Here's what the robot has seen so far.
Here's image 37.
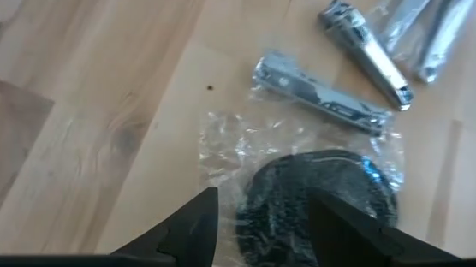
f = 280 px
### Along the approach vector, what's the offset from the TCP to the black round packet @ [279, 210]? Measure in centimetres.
3.1 cm

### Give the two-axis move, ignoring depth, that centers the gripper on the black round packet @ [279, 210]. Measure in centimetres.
1.0 cm to the right, 2.5 cm down

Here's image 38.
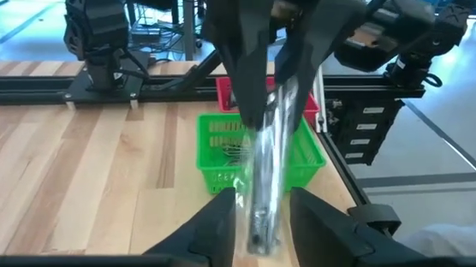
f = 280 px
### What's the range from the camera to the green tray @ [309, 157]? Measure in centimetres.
36.1 cm

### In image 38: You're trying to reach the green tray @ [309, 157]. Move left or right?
right

